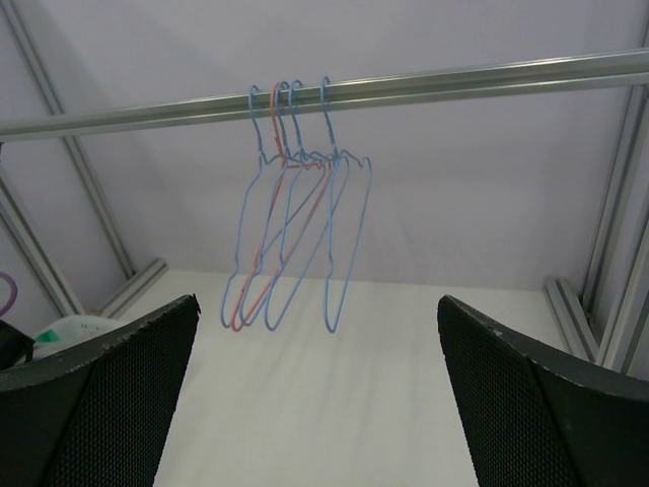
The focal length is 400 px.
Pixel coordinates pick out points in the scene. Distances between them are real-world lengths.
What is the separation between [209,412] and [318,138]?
1.862 feet

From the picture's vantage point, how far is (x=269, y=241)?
3.292 ft

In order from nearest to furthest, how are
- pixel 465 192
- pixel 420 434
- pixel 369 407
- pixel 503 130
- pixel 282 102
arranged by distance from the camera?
pixel 282 102
pixel 420 434
pixel 369 407
pixel 503 130
pixel 465 192

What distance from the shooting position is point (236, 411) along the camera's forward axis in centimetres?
70.0

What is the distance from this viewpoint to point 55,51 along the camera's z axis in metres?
0.878

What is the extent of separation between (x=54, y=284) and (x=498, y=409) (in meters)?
0.952

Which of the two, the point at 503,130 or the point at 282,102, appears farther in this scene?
the point at 503,130

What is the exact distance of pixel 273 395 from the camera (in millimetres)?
720

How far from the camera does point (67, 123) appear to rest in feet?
1.973

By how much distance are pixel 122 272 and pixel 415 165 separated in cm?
90.9

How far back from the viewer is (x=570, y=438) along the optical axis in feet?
0.230

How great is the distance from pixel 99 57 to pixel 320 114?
1.667 ft

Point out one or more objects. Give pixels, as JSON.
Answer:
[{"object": "hanger rail", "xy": [455, 85]}, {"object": "hangers", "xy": [294, 203]}]

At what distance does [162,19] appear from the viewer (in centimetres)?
77.3

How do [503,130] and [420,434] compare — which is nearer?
[420,434]

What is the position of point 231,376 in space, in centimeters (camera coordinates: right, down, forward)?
(-18.0, 25.2, 77.0)

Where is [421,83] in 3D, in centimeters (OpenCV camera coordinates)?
(10.6, -17.8, 43.2)

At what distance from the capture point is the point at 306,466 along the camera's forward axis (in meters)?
0.594
